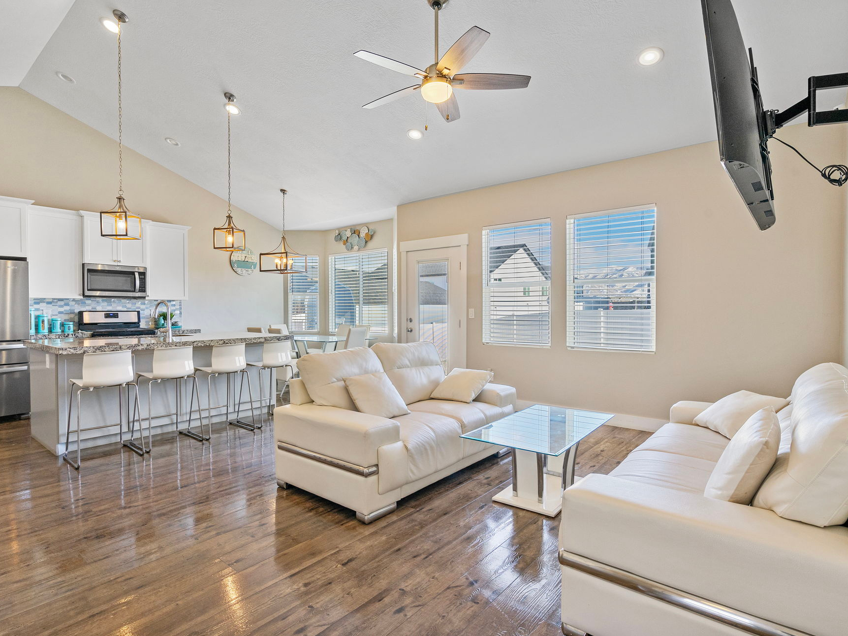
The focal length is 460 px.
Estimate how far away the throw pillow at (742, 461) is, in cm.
155.9
